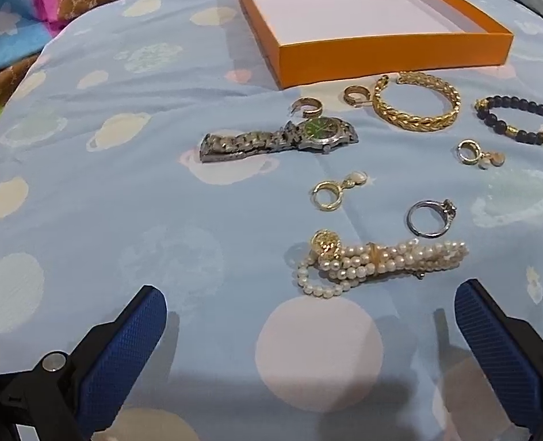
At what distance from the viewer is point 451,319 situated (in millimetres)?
124

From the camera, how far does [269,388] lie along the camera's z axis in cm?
11.6

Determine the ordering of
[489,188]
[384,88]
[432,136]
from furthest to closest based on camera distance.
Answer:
[384,88], [432,136], [489,188]

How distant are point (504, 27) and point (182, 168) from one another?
0.282 meters

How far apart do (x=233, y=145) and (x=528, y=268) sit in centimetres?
16.1

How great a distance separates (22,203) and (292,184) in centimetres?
16.2

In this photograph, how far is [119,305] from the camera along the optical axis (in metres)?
0.138

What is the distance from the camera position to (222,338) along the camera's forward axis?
12.9 cm

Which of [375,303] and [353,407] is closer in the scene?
[353,407]

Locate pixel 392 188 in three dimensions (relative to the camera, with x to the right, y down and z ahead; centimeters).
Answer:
(5.9, -1.5, 16.6)

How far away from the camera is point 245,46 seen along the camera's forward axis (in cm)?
26.2

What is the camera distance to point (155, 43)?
0.278 meters

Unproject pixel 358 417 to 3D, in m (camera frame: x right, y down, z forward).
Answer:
(0.028, 0.070, 0.107)

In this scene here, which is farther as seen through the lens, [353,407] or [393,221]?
[393,221]

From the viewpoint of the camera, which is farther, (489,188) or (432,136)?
(432,136)

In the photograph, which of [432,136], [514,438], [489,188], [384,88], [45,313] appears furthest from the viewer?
[384,88]

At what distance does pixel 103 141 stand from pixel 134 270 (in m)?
0.099

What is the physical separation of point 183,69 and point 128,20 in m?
0.164

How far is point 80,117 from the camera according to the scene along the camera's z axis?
0.220 meters

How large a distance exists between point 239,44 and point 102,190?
16.9 cm

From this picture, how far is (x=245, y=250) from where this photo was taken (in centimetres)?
15.1

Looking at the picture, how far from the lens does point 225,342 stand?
0.419 ft

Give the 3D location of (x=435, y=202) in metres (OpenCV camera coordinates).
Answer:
(0.078, -0.008, 0.156)
